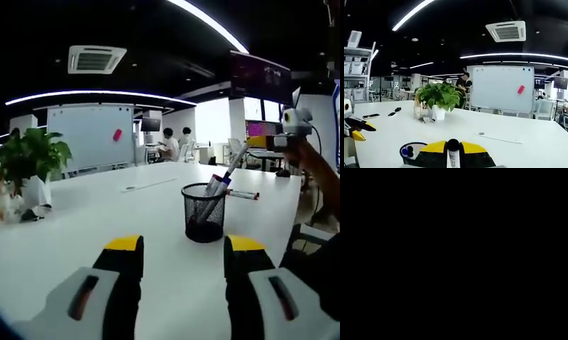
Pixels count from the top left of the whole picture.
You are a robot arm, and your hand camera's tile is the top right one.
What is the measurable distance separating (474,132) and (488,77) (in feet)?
3.24

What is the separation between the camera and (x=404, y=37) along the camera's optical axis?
2.96 m

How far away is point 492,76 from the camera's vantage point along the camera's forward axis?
1378mm

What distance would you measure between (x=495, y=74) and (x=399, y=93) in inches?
215.17

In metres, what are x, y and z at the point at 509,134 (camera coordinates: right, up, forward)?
(0.336, -0.298, 0.509)

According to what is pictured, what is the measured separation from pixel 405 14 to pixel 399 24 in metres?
0.49

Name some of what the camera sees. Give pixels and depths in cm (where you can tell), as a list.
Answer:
- marker [453, 154]
- whiteboard [503, 88]: 127.7 cm

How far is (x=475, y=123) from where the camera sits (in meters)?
0.75

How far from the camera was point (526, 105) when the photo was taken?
1074 millimetres

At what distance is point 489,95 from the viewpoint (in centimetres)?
137.9

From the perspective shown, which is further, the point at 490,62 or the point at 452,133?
the point at 490,62

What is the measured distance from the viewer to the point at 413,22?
7.485ft

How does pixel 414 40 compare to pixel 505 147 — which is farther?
pixel 414 40

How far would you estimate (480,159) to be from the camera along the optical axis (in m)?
0.06

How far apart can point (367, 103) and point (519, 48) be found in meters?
4.46

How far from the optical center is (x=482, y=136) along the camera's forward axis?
51.4 cm

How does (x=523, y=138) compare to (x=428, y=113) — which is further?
(x=428, y=113)

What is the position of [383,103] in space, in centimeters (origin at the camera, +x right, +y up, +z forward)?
(-118.8, -28.4, 135.2)
